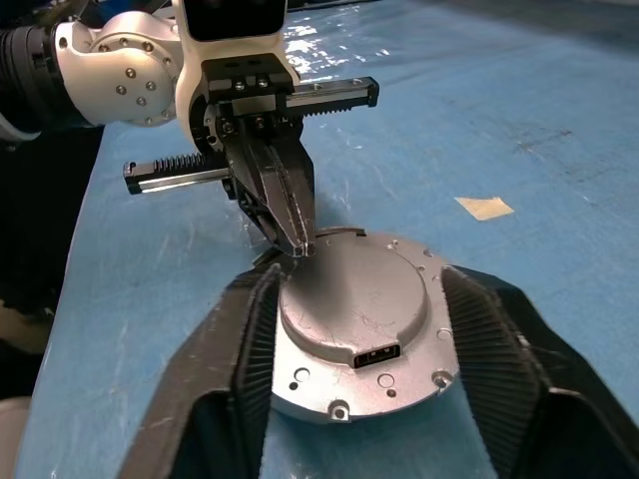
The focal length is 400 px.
- What's the depth to the lid at (x=353, y=300), in mm?
- about 155mm
- Which sits further from the lens, the spot at (x=508, y=252) or the spot at (x=393, y=220)?
- the spot at (x=393, y=220)
- Tell me how far into the scene the spot at (x=373, y=438) sits, measured from the camera. I need it in mm.
- about 164mm
- Let me know the depth of the spot at (x=91, y=228). I need it in mm.
- about 319mm
- How far off is the spot at (x=549, y=354) from whoever took this picture, in mm?
- about 65mm
